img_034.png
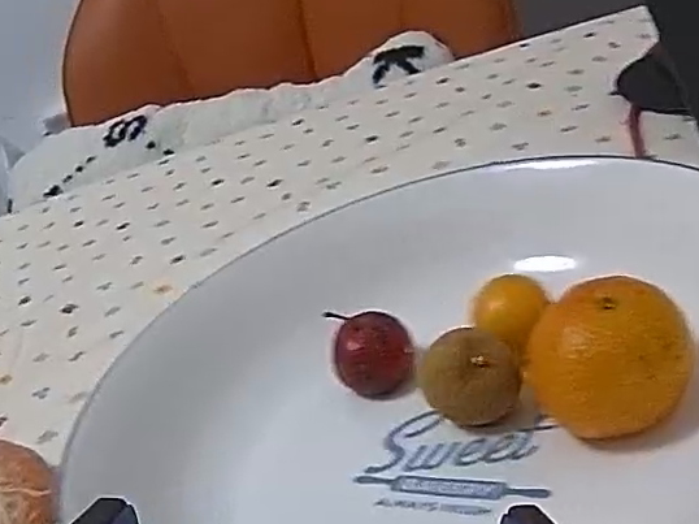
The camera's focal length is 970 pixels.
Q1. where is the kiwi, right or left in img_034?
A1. right

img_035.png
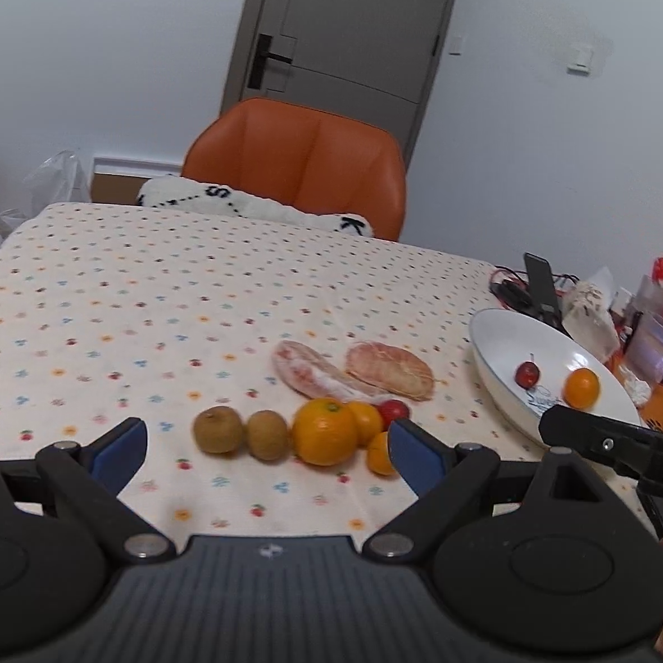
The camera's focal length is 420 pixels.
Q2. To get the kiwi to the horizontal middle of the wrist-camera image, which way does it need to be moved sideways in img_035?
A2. right

